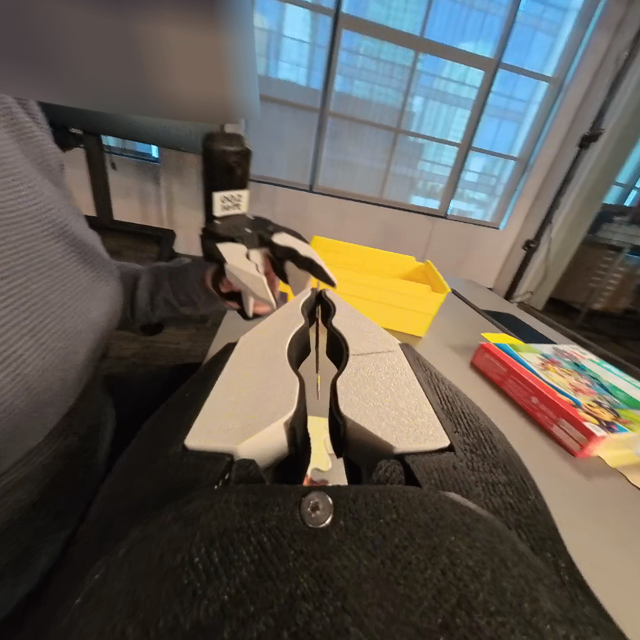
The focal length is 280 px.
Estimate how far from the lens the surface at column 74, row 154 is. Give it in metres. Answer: 2.340 m or so.
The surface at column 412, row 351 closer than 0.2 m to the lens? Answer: yes
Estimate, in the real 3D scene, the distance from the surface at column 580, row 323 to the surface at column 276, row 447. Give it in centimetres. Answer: Around 402.4 cm.
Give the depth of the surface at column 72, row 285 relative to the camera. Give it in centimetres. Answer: Somewhere near 21.9 cm.
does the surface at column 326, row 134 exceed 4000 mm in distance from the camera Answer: no
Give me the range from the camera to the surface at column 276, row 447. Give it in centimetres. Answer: Roughly 7.0 cm.
